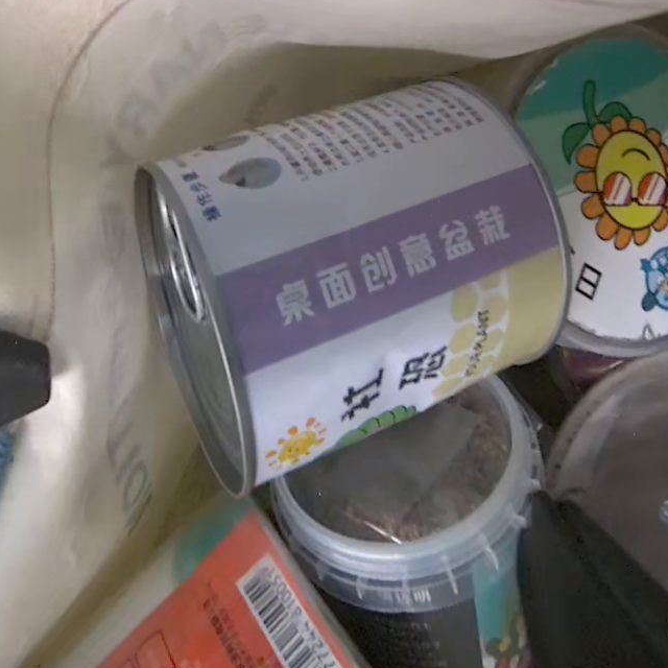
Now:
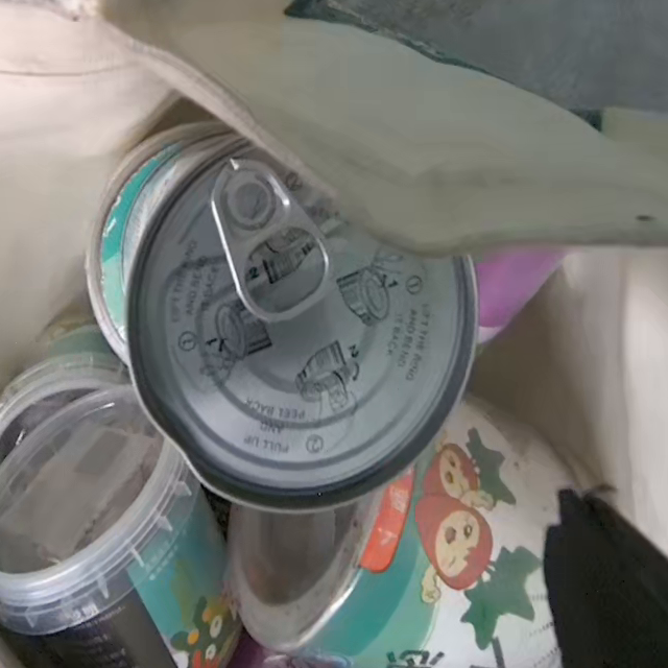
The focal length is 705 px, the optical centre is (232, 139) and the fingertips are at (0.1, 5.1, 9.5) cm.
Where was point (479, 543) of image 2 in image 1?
out of view
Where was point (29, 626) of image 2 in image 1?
[355, 596]
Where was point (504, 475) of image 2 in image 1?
out of view
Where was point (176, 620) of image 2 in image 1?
[496, 626]
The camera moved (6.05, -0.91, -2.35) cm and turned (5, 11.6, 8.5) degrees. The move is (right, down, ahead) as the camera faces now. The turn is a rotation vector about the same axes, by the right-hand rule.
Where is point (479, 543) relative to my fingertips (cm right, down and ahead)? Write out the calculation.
Match in image 1: out of view, so can't triangulate
Depth by eye ~ 18.0 cm
Right of the camera ~ 6.3 cm
Down from the camera ~ 9.6 cm
From the fingertips = (right, down, depth) - fingertips = (6.3, 9.6, 18.0) - (0.1, 5.1, 9.5) = (6.2, 4.5, 8.5) cm
Between the fingers? no
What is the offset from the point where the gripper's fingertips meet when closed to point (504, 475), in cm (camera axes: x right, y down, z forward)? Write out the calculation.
Match in image 1: out of view, so can't triangulate
Depth by eye ~ 18.9 cm
Right of the camera ~ 7.3 cm
Down from the camera ~ 8.4 cm
From the fingertips = (right, down, depth) - fingertips = (7.3, 8.4, 18.9) - (0.1, 5.1, 9.5) = (7.2, 3.3, 9.4) cm
Between the fingers? no
